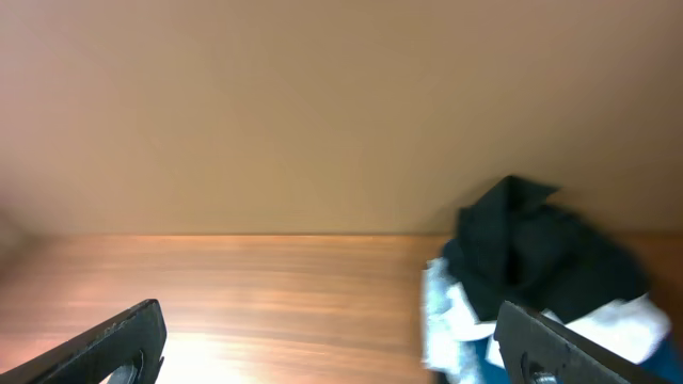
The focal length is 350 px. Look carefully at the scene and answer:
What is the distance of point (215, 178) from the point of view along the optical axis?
65.4 cm

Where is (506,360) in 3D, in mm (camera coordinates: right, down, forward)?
(45, 45, 91)

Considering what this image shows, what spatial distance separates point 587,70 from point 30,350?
1038 millimetres

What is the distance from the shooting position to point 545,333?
0.07 m

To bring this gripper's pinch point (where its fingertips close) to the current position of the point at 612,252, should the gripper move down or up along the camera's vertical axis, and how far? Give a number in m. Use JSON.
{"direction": "down", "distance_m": 0.040}

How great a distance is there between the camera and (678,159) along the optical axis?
46.8cm

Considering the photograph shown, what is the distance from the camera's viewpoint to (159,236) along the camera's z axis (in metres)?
0.84

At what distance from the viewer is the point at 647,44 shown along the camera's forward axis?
36.6 cm

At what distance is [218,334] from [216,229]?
248mm

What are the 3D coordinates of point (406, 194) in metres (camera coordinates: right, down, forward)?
(0.119, 0.007, 0.608)

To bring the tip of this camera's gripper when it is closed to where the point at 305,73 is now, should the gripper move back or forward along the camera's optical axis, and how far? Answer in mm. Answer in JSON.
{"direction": "forward", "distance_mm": 366}

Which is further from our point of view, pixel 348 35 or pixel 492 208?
pixel 492 208

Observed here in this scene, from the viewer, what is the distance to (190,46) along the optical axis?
1.501 feet

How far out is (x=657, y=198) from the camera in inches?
20.66

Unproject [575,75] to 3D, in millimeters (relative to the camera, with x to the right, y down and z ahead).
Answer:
(280, -136, 404)

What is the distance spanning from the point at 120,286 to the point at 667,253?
3.373 feet

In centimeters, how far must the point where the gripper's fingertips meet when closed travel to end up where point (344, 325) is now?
52.0

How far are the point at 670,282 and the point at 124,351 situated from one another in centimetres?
71.0

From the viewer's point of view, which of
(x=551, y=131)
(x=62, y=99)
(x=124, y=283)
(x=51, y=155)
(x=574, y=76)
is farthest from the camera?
(x=124, y=283)

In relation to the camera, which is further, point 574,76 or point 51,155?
point 51,155

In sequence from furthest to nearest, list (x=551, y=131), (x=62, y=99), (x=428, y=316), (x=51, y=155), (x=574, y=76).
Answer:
1. (x=51, y=155)
2. (x=62, y=99)
3. (x=428, y=316)
4. (x=551, y=131)
5. (x=574, y=76)

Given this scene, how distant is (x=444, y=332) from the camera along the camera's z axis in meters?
0.48

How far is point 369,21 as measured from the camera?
0.40 m

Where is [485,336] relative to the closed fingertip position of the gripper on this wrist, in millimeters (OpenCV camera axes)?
(186, 150, 341)

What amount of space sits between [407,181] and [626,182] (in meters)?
0.32

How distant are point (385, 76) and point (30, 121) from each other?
63.9 cm

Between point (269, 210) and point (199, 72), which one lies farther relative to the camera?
point (269, 210)
